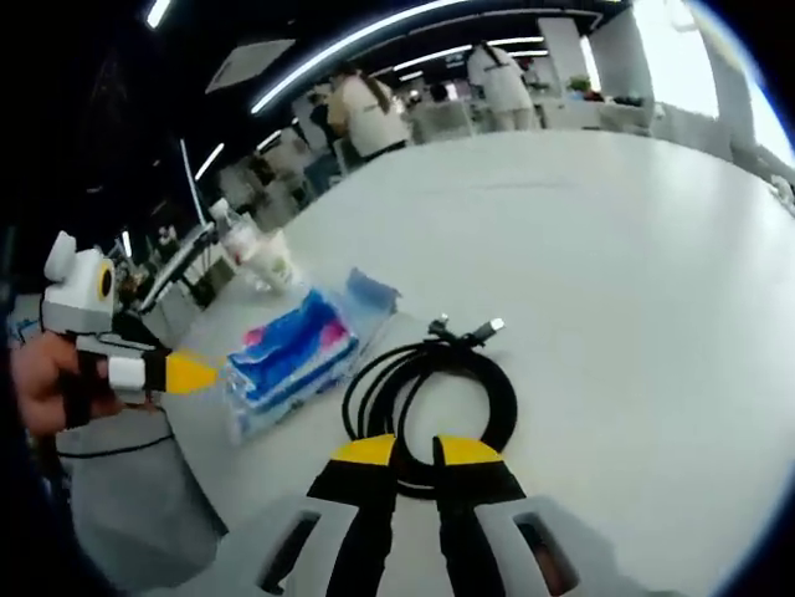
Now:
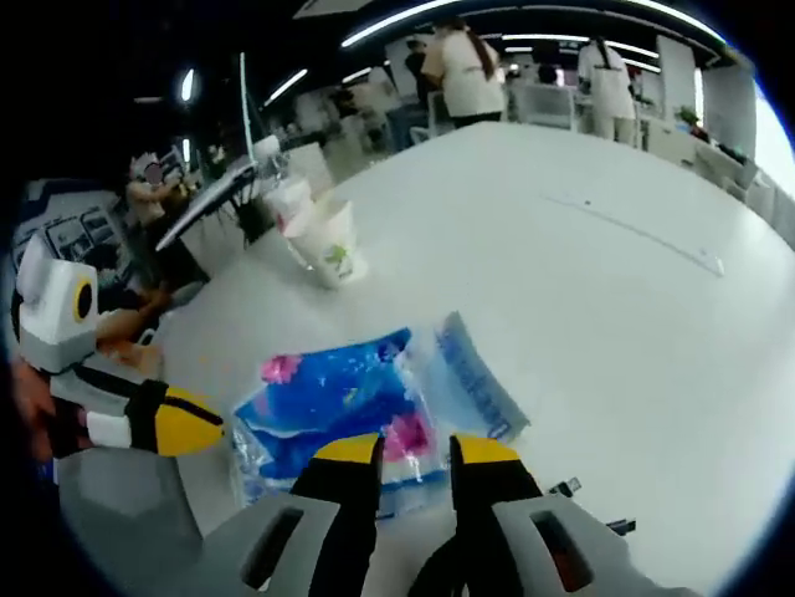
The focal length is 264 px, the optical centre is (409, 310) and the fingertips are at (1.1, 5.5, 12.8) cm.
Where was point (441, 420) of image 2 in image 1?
[353, 318]
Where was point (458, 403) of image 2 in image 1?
[363, 305]
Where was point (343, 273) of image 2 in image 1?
[286, 278]
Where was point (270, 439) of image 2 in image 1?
[252, 369]
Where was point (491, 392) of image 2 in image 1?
[379, 292]
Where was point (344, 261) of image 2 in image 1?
[286, 270]
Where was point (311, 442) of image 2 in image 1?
[279, 358]
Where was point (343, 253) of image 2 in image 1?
[284, 264]
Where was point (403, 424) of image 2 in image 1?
[329, 327]
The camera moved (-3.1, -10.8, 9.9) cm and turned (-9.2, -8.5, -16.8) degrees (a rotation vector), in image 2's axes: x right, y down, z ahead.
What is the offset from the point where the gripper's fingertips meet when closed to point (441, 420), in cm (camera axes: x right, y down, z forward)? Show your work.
In image 1: (353, 318)
Lens distortion: small
Without the rotation = (353, 318) rotated by (9.2, 8.5, 16.8) degrees = (398, 265)
Parallax in y = 265 - 420 = -155 px
Pixels from centre = 265 - 310 = -45 px
Depth = (focal length * move down - pixels from centre * move ahead) / parallax = (264 * (-10.8) - (-45) * 9.9) / (-155) = (-2851.2 - (-445.5)) / (-155) = -2405.7 / (-155) = 15.5 cm
Right of the camera: about 2.0 cm
Down from the camera: about 6.9 cm
From the fingertips = (right, down, depth) - fingertips = (2.0, 6.9, 15.5) - (1.1, 5.5, 12.8) = (0.9, 1.4, 2.7) cm
Is that point where the fingertips would close? no
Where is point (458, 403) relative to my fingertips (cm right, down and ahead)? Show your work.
In image 1: (363, 305)
Lens distortion: small
Without the rotation = (363, 305) rotated by (9.2, 8.5, 16.8) degrees = (411, 255)
Parallax in y = 255 - 403 = -148 px
Pixels from centre = 255 - 310 = -55 px
Depth = (focal length * move down - pixels from centre * move ahead) / parallax = (264 * (-10.8) - (-55) * 9.9) / (-148) = (-2851.2 - (-544.5)) / (-148) = -2306.7 / (-148) = 15.6 cm
Right of the camera: about 3.1 cm
Down from the camera: about 5.9 cm
From the fingertips = (right, down, depth) - fingertips = (3.1, 5.9, 15.6) - (1.1, 5.5, 12.8) = (2.0, 0.4, 2.8) cm
Is that point where the fingertips would close? no
